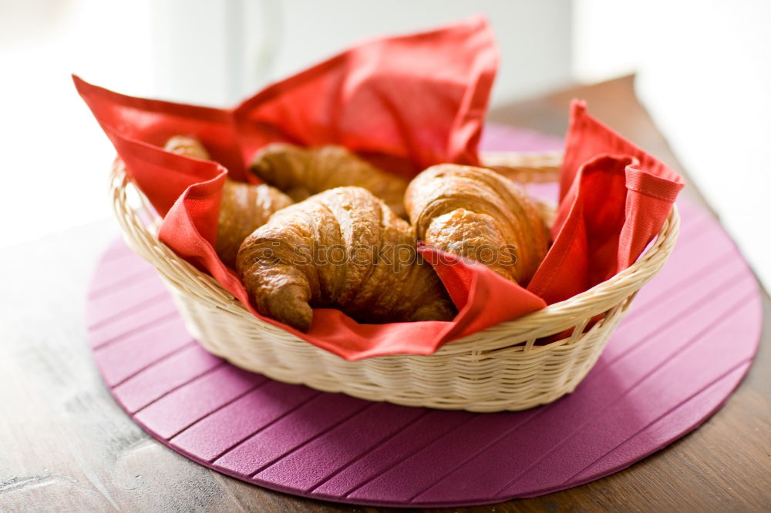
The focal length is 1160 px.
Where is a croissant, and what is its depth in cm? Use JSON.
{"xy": [339, 263], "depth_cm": 61.0}
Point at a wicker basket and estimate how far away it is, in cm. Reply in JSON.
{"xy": [408, 377], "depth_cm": 60.2}
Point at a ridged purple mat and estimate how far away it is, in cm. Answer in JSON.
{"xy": [438, 444], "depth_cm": 60.0}
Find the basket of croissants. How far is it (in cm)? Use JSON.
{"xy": [381, 286], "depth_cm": 61.5}
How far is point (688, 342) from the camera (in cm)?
67.2
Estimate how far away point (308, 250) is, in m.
0.60
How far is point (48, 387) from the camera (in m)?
0.64
